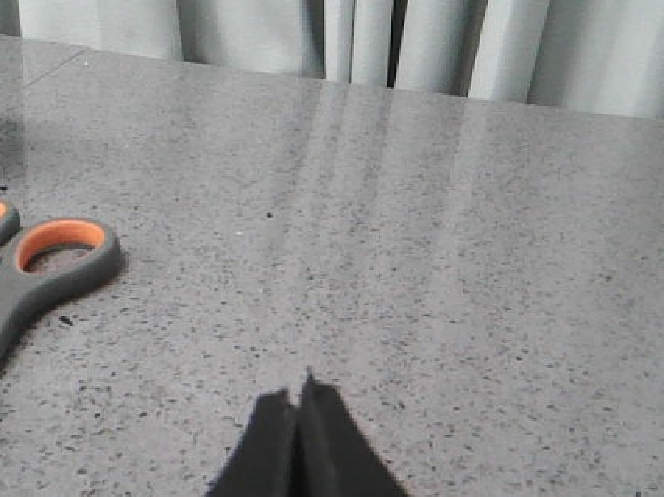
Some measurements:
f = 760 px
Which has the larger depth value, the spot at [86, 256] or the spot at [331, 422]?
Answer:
spot at [86, 256]
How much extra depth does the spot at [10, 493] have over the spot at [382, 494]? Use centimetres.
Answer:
11.6
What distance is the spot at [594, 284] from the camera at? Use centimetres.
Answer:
33.8
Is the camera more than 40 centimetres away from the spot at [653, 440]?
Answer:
nope
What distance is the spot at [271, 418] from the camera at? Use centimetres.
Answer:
10.1
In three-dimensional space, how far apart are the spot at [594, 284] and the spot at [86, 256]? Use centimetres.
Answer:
21.4
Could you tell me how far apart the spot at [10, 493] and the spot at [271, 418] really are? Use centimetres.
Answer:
13.0
